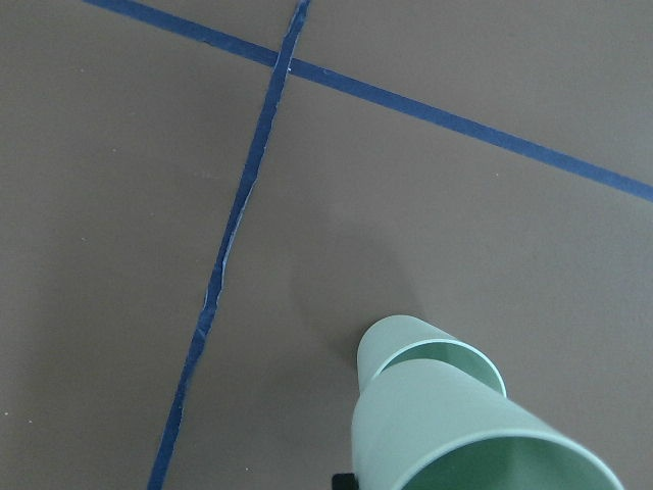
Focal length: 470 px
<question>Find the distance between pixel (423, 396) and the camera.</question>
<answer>The range from the camera to pixel (423, 396) is 16.8 centimetres.</answer>
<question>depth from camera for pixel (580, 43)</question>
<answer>Judging by eye, pixel (580, 43) is 30.8 centimetres from the camera.</answer>
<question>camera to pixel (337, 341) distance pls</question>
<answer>Looking through the camera, pixel (337, 341) is about 32.0 centimetres away.</answer>
